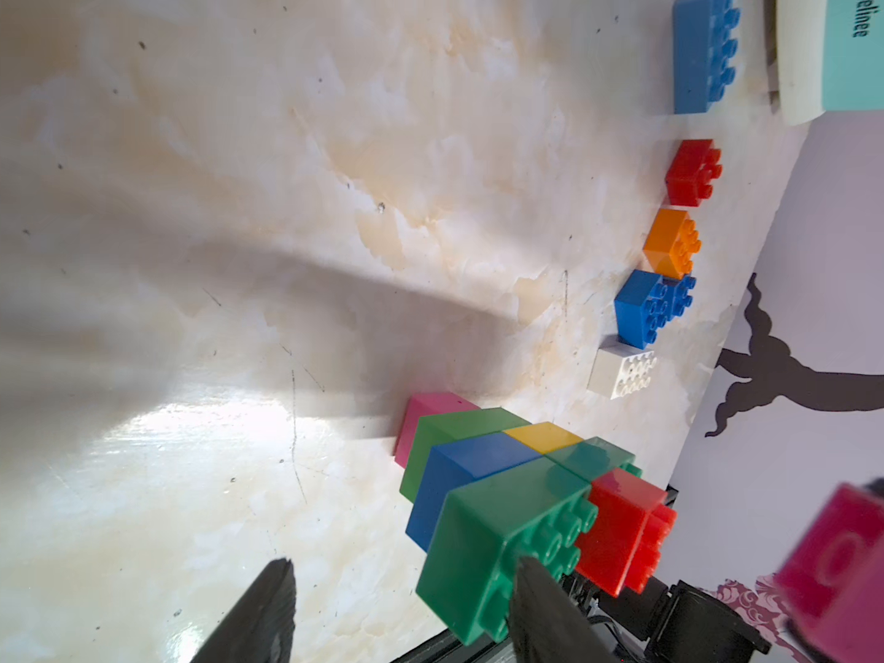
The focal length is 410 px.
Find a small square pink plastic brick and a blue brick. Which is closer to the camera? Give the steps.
Small square pink plastic brick: pixel (879, 579), depth ≈ 8.3 cm
Blue brick: pixel (461, 462), depth ≈ 13.1 cm
Comparison: 8.3 < 13.1
Closer to the camera: small square pink plastic brick
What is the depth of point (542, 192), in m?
0.21
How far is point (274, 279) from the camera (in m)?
0.13
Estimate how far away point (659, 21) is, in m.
0.23
